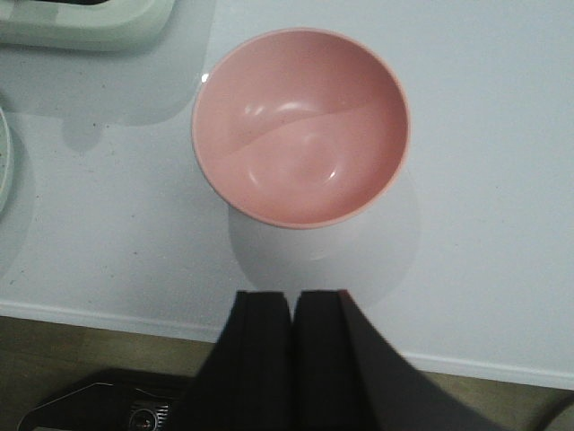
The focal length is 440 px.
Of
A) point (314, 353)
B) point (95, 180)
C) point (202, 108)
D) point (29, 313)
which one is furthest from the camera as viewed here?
point (95, 180)

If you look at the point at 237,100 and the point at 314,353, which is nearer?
the point at 314,353

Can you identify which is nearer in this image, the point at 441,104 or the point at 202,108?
the point at 202,108

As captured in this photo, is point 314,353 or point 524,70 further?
point 524,70

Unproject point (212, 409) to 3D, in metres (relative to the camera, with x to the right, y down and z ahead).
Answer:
(-0.012, 0.033, 0.072)

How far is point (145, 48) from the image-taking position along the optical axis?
35.9cm

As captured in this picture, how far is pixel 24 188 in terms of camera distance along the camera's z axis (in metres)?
0.326

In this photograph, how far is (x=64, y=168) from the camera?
33.0cm

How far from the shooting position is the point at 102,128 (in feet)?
1.112

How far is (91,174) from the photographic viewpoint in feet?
1.078

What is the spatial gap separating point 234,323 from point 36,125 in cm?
31.6

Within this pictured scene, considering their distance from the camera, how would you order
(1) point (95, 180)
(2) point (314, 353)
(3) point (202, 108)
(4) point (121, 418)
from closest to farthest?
(2) point (314, 353), (3) point (202, 108), (1) point (95, 180), (4) point (121, 418)

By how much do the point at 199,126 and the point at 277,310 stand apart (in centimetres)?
20.1

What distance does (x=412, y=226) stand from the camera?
312mm

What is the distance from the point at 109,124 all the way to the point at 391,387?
0.320 metres

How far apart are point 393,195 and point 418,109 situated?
0.238ft

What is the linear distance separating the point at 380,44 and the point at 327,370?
1.062 feet

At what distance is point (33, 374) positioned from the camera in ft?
3.549

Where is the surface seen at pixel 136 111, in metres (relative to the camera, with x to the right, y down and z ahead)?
(-0.114, -0.072, 0.343)

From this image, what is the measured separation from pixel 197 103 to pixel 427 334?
8.26 inches

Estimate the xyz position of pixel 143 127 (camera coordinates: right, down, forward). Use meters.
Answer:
(-0.107, -0.060, 0.339)

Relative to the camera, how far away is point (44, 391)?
107.0cm

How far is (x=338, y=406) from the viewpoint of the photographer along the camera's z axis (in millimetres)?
75
